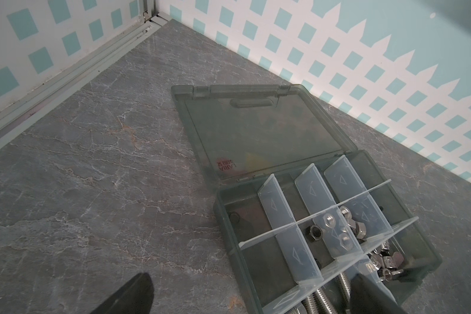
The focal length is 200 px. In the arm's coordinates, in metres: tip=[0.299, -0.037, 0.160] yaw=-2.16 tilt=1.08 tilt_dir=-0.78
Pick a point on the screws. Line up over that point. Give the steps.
Screws: at (315, 308)
Going straight down, the gripper lands at: (199, 301)
Offset right in the picture ~ 0.132 m
Offset up in the picture ~ -0.007 m
Picture right, in the arm's axes = (cos(yaw), sin(yaw)) = (cos(-2.16), sin(-2.16)) = (-0.556, -0.831)
Picture up, in the arm's axes = (-sin(yaw), cos(yaw)) = (0.831, -0.556)
Move = offset right * picture right + offset up * picture up = 0.132 * (-0.556, -0.831) + (-0.007) * (0.831, -0.556) = (-0.079, -0.106) m
Goal = tip + move = (0.299, -0.037) + (-0.079, -0.106) = (0.220, -0.143) m
Length of the move = sqrt((-0.079)**2 + (-0.106)**2) = 0.132 m
Already lined up (within 0.02 m)? 0.132 >= 0.02, so no
